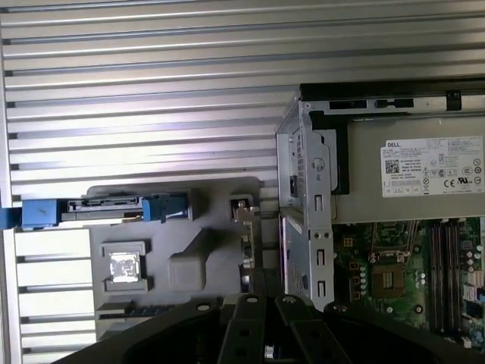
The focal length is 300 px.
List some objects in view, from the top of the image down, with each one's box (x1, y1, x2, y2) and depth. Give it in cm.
metal bracket: [300, 110, 336, 311]; 20.8 cm
metal bracket: [314, 130, 338, 191]; 20.8 cm
silver CPU chip: [109, 253, 141, 283]; 36.3 cm

